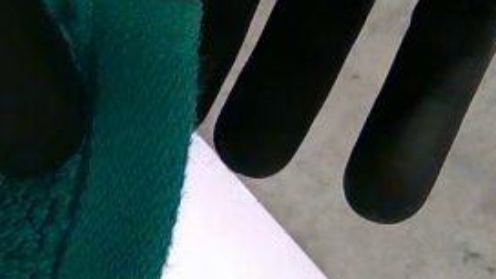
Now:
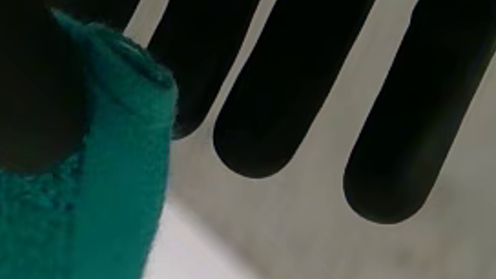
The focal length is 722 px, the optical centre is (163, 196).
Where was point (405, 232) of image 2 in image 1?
[473, 233]
